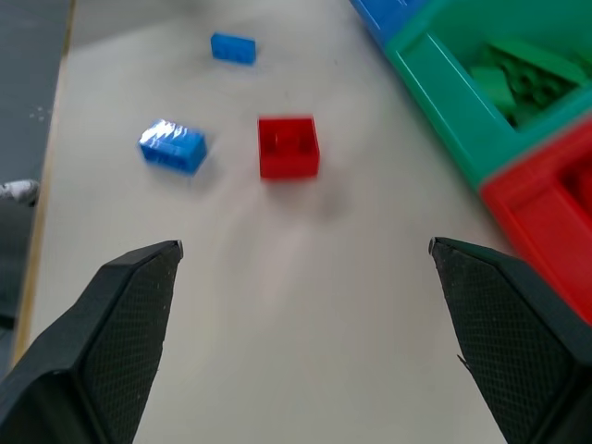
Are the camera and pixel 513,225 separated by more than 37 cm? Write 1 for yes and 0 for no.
0

